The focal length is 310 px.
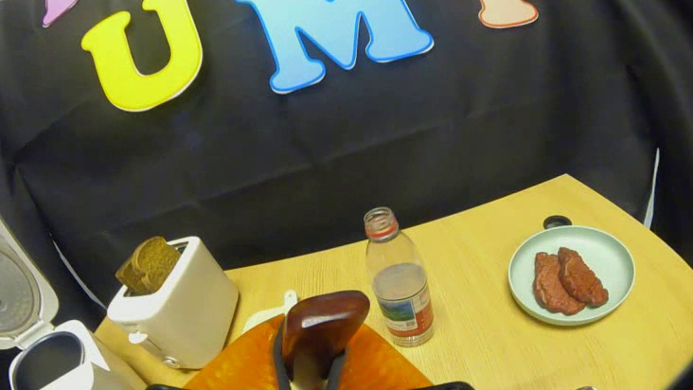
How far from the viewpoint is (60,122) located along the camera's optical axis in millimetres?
495

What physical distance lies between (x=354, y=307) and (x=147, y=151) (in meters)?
0.667

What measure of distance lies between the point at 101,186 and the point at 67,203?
0.136 m

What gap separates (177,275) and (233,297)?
16.0cm

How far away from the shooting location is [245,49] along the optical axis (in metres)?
0.511

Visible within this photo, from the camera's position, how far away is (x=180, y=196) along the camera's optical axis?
616 millimetres

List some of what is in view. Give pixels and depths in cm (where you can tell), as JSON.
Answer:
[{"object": "open rice cooker", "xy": [62, 387]}, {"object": "wooden spoon", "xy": [322, 321], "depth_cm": 8.8}]

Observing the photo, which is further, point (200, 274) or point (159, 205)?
point (159, 205)

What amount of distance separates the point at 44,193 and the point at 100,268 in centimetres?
29.3

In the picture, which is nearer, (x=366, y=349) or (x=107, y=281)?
(x=366, y=349)

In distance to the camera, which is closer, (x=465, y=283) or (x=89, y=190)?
(x=465, y=283)

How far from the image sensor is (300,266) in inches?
23.01

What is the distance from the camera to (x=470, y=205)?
26.19 inches

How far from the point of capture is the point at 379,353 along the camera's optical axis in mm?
102

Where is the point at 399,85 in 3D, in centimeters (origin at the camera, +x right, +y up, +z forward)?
(10.9, 24.1, 55.9)

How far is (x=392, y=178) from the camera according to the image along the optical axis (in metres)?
0.633

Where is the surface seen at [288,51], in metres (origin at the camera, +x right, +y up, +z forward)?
(-0.105, 0.315, 0.522)

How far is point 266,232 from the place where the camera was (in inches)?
26.24
